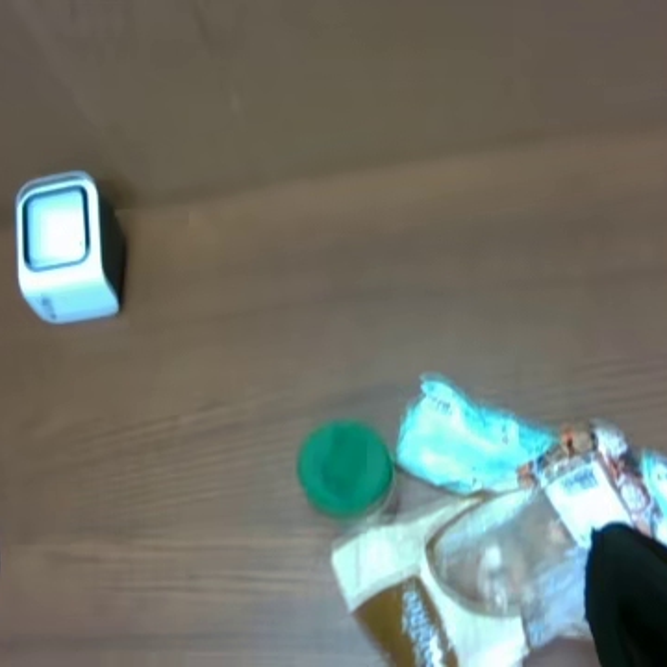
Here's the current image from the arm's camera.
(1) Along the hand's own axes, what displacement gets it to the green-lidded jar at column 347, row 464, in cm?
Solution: right by 2.9 cm / down by 18.3 cm / forward by 26.6 cm
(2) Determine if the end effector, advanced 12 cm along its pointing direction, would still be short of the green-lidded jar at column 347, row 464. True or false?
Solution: true
